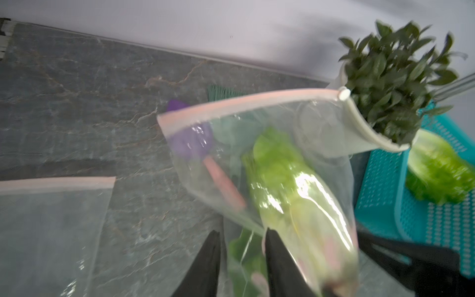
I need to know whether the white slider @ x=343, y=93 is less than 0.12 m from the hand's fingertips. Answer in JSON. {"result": false}
